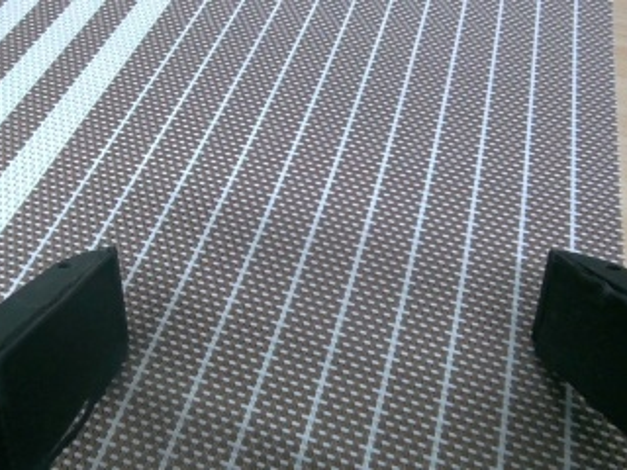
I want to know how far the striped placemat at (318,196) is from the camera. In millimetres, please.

118 millimetres, roughly.

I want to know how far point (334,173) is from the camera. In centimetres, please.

12.1 centimetres or so.

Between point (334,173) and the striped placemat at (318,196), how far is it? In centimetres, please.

My estimate is 0.9 centimetres.

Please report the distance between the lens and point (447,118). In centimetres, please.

Around 13.1 centimetres.

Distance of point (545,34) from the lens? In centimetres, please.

About 15.1 centimetres.

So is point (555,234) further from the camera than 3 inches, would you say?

yes

